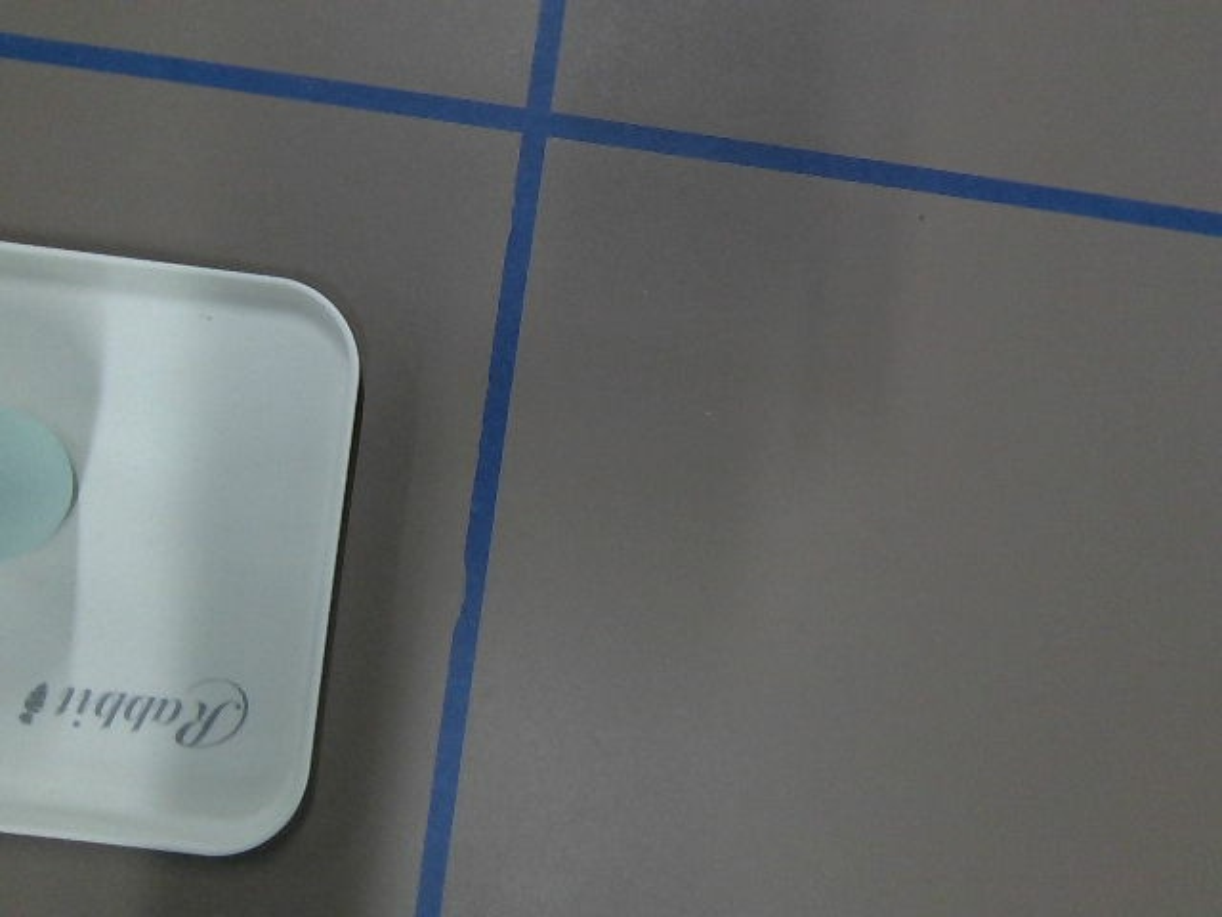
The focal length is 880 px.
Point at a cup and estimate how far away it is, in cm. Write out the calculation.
Position in the image: (21, 486)
Opposite edges: (39, 421), (39, 547)
Size in the image = 547 - 421 = 126 px
Real size ~ 5.0 cm
Depth = focal length * real size / size in the image = 880 * 5.0 / 126 = 34.9 cm
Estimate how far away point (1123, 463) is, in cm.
37.1
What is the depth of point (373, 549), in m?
0.36
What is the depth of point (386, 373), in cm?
35.8
